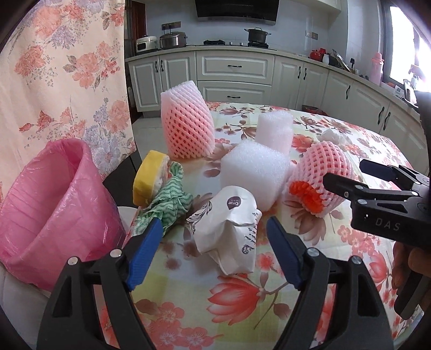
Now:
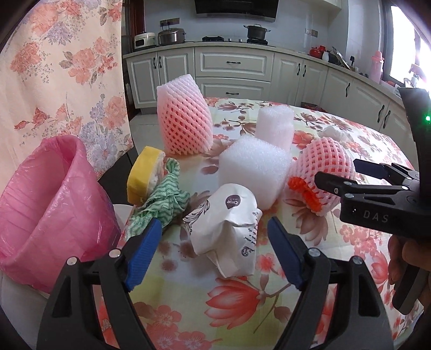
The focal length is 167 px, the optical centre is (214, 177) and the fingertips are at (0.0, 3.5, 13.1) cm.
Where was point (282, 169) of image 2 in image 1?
[280, 172]
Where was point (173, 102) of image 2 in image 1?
[176, 108]
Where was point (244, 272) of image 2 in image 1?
[244, 269]
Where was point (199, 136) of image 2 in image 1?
[201, 140]
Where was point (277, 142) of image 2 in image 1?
[276, 146]
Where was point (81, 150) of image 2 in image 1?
[87, 153]
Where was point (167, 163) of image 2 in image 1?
[171, 167]
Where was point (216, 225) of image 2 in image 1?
[217, 224]
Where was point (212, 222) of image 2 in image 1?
[215, 222]
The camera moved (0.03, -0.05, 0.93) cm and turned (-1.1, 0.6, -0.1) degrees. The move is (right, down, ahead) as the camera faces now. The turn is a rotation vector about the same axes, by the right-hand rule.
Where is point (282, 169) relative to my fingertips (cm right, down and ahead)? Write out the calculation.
In image 1: (280, 172)
Lens distortion: small
With the camera's turn undone = (280, 172) rotated by (1.1, -0.6, 0.1) degrees = (278, 169)
Parallax in x = 278 - 282 = -4 px, too small to triangulate
Depth by eye: about 15.2 cm
Right of the camera: about 6.6 cm
Down from the camera: about -0.8 cm
Offset = (right, down, depth) - fingertips = (6.6, -0.8, 15.2) - (0.0, 3.5, 13.1) = (6.6, -4.3, 2.1) cm
Between the fingers? no
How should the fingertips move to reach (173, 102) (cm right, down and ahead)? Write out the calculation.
In image 1: (176, 108)
Lens distortion: small
With the camera's turn undone = (176, 108) rotated by (1.1, -0.6, 0.1) degrees = (174, 104)
Parallax in y = 104 - 102 = 2 px, too small to triangulate
Depth by eye: about 18.9 cm
Right of the camera: about -5.2 cm
Down from the camera: about -9.4 cm
Offset = (right, down, depth) - fingertips = (-5.2, -9.4, 18.9) - (0.0, 3.5, 13.1) = (-5.2, -12.9, 5.8) cm
Between the fingers? no
